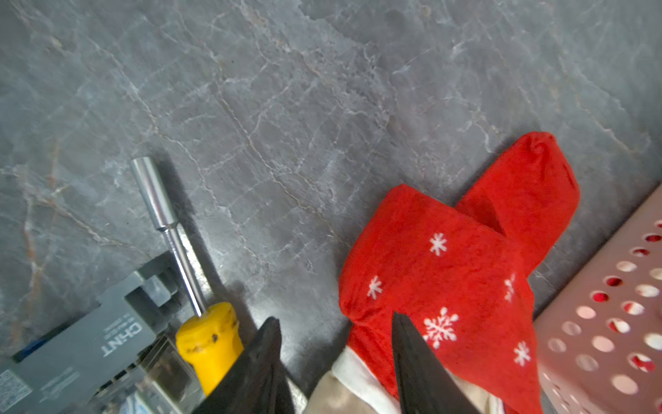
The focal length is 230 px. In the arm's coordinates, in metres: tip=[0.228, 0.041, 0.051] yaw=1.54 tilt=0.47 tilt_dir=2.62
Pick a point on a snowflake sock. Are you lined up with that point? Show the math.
Snowflake sock: pixel (448, 273)
Going straight down, the gripper lands at: (317, 288)
Offset right in the image ≈ 0.069 m
Offset up in the image ≈ 0.011 m
Image right, in the arm's axes = (cos(yaw), sin(yaw)) = (cos(1.54), sin(1.54)) = (0.031, 1.000)
Image up, in the arm's axes = (-sin(yaw), cos(yaw)) = (-1.000, 0.031)
Move = offset right * image right + offset up * image up = 0.069 * (0.031, 1.000) + 0.011 * (-1.000, 0.031) = (-0.009, 0.069) m
New position = tip + move = (0.228, 0.041) + (-0.009, 0.069) = (0.219, 0.110) m
Distance to move = sqrt((-0.009)^2 + 0.069^2) = 0.070 m
Lined up (within 0.02 m)? 0.070 >= 0.02, so no
